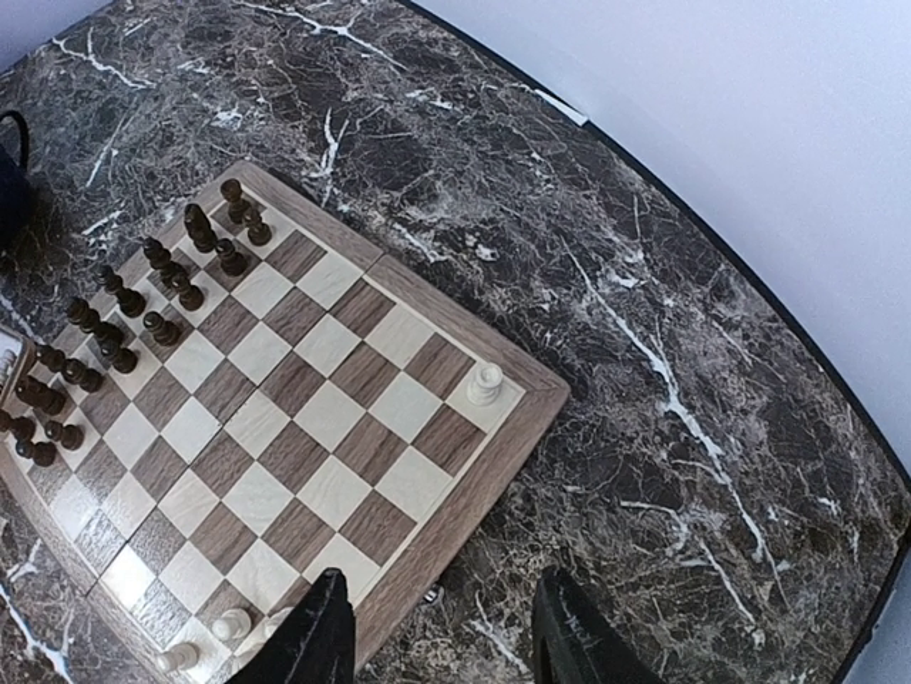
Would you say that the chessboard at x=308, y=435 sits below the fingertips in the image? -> No.
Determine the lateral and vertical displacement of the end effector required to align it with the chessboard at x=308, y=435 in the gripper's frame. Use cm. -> 7.4 centimeters left, 6.9 centimeters down.
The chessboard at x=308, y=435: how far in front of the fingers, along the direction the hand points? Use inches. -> 5.8 inches.
